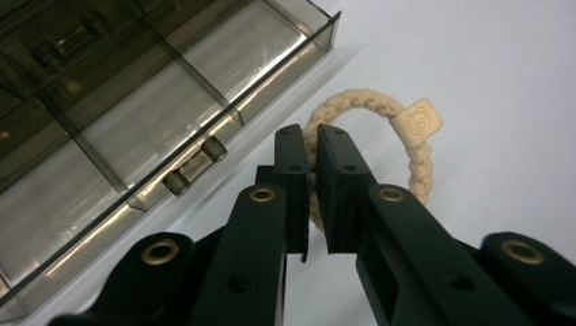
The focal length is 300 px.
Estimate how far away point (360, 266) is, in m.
0.081
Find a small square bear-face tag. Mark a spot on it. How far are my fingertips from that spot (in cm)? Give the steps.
Where the fingertips would meet: at (314, 168), depth ≈ 11.2 cm
Small square bear-face tag: at (416, 124), depth ≈ 10.5 cm
Forward = object depth - fingertip depth = 10.5 - 11.2 = -0.7 cm
Right of the fingertips ≈ 3.6 cm
Down from the fingertips ≈ -1.6 cm
Total distance = √(forward² + right² + down²) = √((-0.7)² + 3.6² + (-1.6)²) = 4.0 cm
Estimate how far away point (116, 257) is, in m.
0.155
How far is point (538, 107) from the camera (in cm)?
17.5
